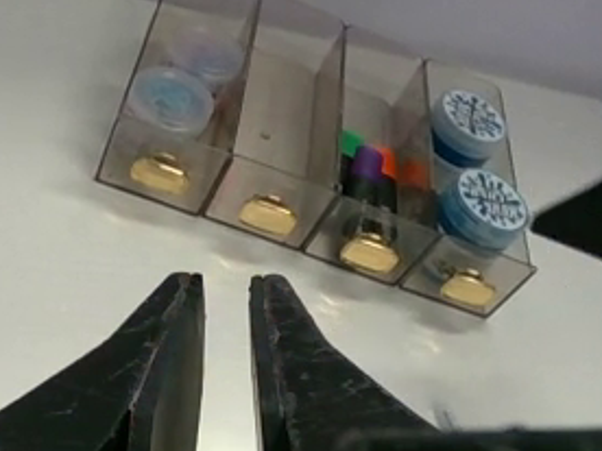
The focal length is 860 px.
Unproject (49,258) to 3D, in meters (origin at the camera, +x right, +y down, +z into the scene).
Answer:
(-0.158, 0.020, 0.528)

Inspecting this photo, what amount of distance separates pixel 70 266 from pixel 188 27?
0.23m

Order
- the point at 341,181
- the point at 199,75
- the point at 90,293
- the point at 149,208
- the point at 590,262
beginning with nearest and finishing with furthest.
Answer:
1. the point at 90,293
2. the point at 149,208
3. the point at 199,75
4. the point at 341,181
5. the point at 590,262

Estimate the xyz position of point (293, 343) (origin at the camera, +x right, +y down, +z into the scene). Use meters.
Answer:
(-0.001, 0.014, 0.106)

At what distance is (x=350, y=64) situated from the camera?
2.522ft

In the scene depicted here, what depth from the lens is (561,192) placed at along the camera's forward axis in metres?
0.82

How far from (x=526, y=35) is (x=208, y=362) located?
0.54 m

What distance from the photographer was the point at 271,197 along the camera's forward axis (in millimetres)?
584

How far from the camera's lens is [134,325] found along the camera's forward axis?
0.11m

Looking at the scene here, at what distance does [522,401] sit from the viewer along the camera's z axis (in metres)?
0.62

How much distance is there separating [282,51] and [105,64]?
0.564 feet

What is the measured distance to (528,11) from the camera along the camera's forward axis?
861 mm

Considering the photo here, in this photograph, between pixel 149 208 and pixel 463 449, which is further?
pixel 149 208

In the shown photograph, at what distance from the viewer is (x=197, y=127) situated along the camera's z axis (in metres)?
0.59

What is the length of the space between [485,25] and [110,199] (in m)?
0.46

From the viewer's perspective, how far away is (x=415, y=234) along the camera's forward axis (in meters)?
0.60

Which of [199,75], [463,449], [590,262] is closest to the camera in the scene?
[463,449]

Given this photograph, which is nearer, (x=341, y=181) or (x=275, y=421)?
(x=275, y=421)

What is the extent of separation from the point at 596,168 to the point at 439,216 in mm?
305

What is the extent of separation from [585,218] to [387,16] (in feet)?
1.45

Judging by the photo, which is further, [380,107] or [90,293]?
[380,107]

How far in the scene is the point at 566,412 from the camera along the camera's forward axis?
63.6cm

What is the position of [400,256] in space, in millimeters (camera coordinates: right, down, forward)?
(70, 21, 617)
